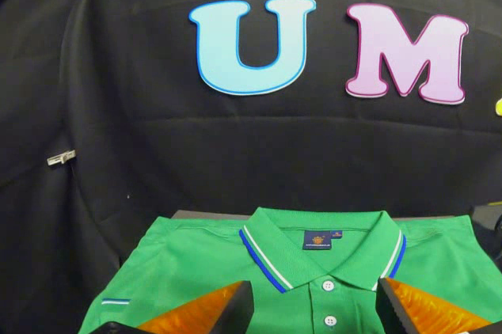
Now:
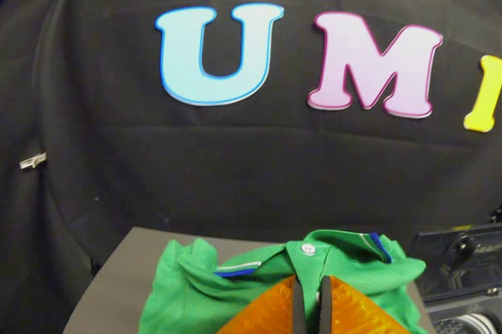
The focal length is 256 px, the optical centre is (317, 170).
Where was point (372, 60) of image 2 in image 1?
[405, 49]
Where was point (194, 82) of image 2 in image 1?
[232, 73]
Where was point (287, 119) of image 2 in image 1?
[326, 108]
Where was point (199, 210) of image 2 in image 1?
[238, 203]
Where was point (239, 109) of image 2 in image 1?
[278, 99]
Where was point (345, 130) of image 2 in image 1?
[383, 118]
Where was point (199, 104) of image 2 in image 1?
[238, 94]
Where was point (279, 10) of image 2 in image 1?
[311, 3]
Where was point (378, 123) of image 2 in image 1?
[414, 110]
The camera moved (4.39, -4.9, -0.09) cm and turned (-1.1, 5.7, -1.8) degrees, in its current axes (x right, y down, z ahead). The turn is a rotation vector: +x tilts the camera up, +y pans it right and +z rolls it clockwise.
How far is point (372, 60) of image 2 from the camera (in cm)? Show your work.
In image 1: (405, 49)
Lens distortion: too large to triangulate
Depth by eye: about 58.8 cm
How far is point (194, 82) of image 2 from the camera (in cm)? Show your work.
In image 1: (232, 73)
Lens distortion: too large to triangulate
Depth by eye: about 53.5 cm
